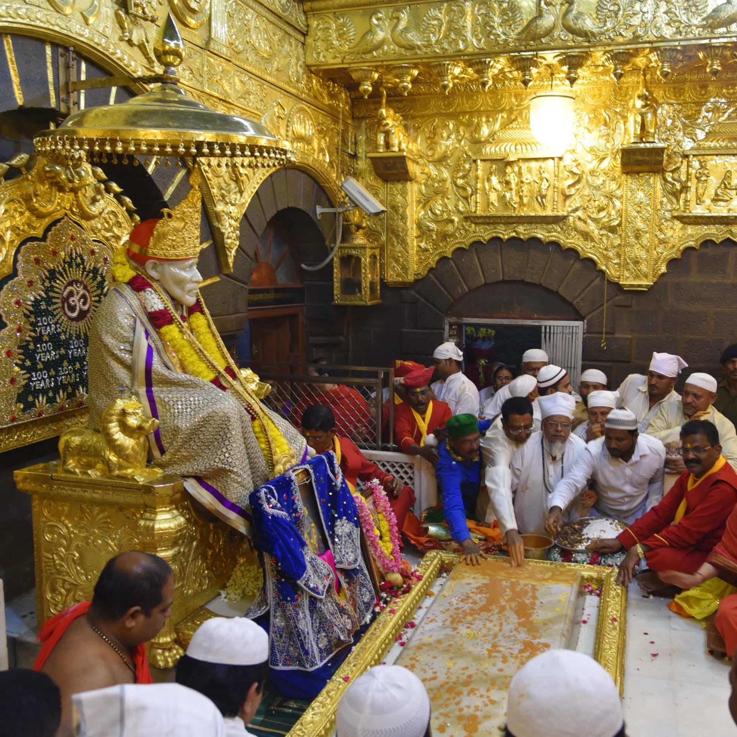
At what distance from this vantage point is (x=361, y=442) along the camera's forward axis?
228 inches

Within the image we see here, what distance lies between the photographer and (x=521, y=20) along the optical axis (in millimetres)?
6652

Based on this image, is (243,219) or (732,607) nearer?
(732,607)

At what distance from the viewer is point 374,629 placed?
3740 millimetres

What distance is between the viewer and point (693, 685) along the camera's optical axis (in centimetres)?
344

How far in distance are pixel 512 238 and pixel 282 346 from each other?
8.47 ft

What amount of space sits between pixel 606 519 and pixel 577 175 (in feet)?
13.1

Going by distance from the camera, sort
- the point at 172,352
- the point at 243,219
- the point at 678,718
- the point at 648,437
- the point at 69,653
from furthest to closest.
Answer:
the point at 243,219 → the point at 648,437 → the point at 172,352 → the point at 678,718 → the point at 69,653

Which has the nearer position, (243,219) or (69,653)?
(69,653)

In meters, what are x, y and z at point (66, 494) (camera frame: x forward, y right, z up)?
(3.61, -1.42, -0.59)

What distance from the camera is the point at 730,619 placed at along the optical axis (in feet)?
11.7

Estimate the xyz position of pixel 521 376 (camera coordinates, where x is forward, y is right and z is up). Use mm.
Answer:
(6480, 1290, -66)

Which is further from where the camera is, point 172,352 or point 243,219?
point 243,219

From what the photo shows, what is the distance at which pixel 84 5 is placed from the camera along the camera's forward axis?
424 centimetres

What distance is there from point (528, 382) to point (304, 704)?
11.8 feet

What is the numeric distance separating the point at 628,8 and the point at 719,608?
4.99 m

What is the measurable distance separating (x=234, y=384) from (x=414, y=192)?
15.0ft

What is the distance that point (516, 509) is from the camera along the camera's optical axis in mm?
5168

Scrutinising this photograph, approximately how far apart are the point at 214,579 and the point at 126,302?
1.47m

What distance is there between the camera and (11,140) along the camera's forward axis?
12.9ft

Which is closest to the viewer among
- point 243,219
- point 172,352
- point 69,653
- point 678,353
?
point 69,653

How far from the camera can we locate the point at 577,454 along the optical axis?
5.10 meters

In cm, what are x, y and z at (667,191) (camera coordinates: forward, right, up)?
(740, 288, 171)
